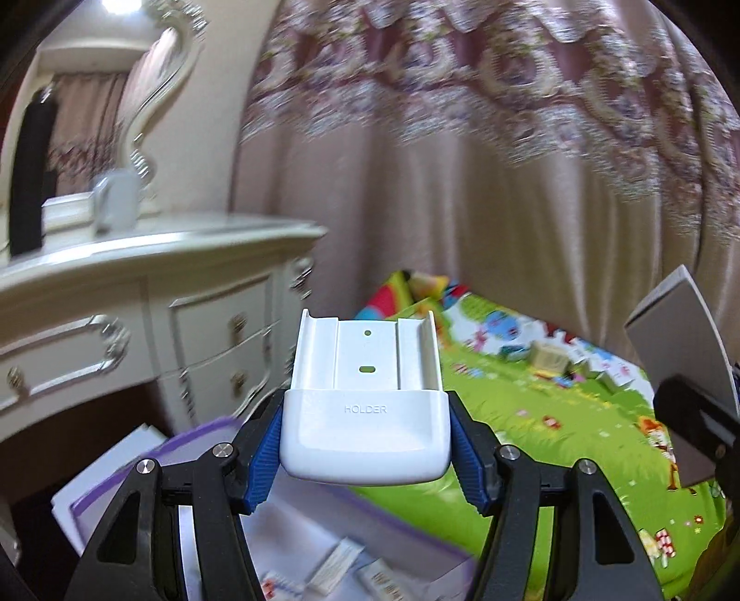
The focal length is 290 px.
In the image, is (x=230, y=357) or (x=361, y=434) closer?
(x=361, y=434)

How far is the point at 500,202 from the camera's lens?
23.28 inches

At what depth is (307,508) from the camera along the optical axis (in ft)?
0.90

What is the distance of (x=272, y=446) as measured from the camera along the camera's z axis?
88 millimetres

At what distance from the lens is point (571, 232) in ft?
1.71

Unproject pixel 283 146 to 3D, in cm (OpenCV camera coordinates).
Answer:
(-22.4, -47.0, 65.3)

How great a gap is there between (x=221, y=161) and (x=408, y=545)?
1.00 meters

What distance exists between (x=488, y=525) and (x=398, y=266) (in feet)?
1.94

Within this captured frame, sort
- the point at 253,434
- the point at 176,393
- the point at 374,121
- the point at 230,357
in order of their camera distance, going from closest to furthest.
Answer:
the point at 253,434
the point at 176,393
the point at 230,357
the point at 374,121

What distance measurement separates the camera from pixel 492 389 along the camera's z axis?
448mm

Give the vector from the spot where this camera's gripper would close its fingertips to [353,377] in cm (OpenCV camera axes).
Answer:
(-0.5, -0.7, -0.1)

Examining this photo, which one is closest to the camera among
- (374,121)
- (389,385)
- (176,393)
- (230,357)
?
(389,385)

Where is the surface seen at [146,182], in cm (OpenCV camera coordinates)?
(-55.6, -34.7, 50.1)

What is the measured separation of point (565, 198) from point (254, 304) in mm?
707

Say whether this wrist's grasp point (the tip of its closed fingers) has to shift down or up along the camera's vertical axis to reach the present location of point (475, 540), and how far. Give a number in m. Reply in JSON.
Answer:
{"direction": "down", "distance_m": 0.170}

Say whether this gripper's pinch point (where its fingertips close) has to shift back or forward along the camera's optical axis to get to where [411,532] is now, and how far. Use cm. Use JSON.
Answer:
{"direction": "forward", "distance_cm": 6.7}

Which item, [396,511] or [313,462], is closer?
[313,462]

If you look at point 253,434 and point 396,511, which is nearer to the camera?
point 253,434

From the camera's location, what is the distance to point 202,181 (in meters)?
0.68

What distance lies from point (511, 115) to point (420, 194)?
31.4cm

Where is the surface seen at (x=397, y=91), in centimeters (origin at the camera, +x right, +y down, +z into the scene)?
(8.0, -55.9, 53.2)

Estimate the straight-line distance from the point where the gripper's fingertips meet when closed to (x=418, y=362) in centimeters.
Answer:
2.9

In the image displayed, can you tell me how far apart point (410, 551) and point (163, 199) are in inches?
35.39

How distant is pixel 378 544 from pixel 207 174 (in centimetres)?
95.5

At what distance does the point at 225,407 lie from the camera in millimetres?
453

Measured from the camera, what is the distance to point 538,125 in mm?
443

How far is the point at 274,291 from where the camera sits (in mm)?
520
